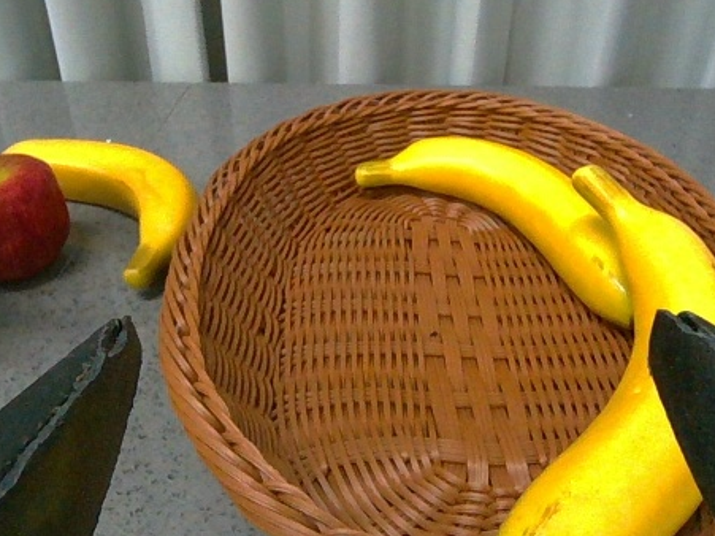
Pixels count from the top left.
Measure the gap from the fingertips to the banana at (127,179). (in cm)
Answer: 32.2 centimeters
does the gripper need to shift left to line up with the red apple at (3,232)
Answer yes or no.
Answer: yes
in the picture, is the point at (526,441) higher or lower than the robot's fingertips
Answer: lower
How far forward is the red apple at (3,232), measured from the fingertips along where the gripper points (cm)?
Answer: 20.1 centimeters
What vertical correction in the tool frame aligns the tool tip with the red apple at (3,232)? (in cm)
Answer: down 11.8 centimeters
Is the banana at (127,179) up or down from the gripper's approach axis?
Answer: down
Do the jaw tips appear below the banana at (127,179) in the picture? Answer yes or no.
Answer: yes
